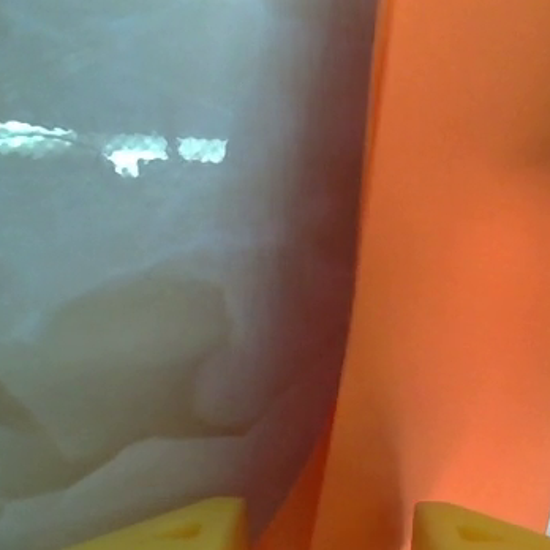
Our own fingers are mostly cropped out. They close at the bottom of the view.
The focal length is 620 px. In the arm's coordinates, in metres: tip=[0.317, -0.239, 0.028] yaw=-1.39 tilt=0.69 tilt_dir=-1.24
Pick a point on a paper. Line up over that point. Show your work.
Paper: pixel (479, 234)
Spot straight below the gripper: (283, 488)
Error right in the picture ~ 0.042 m
Error up in the picture ~ 0.037 m
Picture right, in the arm's axes = (cos(yaw), sin(yaw)) = (cos(-1.39), sin(-1.39)) = (0.180, -0.984)
Picture up, in the arm's axes = (-sin(yaw), cos(yaw)) = (0.984, 0.180)
Move = error right * picture right + error up * picture up = 0.042 * (0.180, -0.984) + 0.037 * (0.984, 0.180) = (0.044, -0.035) m
Target = tip + move = (0.317, -0.239) + (0.044, -0.035) = (0.361, -0.274) m
Length of the move = sqrt(0.044**2 + (-0.035)**2) = 0.056 m
Lined up before the move (within 0.02 m)? 0.056 >= 0.02, so no
